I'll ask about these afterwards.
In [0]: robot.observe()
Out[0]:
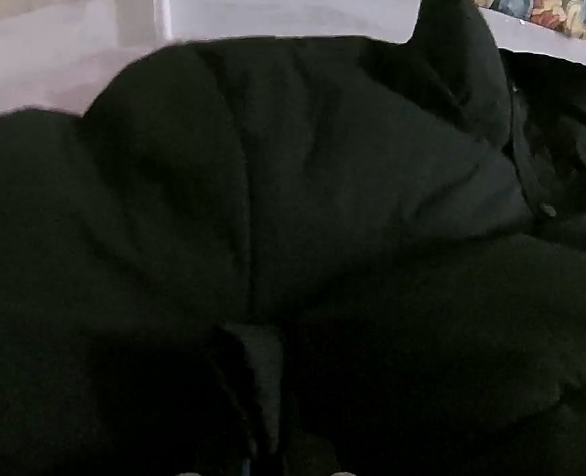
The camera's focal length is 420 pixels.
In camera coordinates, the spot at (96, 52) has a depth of 36.2 centimetres.
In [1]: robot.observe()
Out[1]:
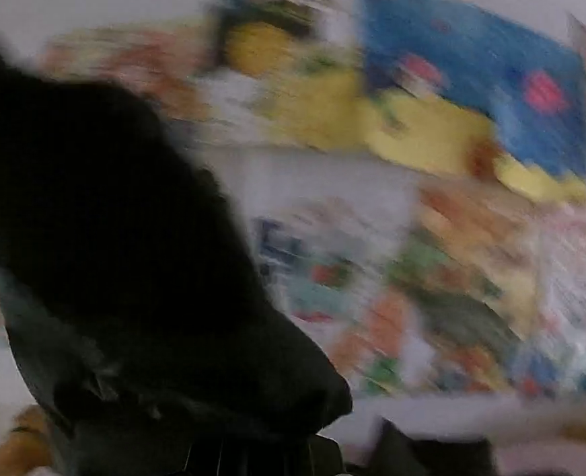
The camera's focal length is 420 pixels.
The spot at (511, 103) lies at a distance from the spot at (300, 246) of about 47.3 centimetres.
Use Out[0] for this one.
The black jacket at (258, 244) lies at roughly 14.8 centimetres from the camera.
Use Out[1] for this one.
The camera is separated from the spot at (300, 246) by 64.0 centimetres.
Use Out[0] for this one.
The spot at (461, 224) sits 18.4 centimetres from the camera.
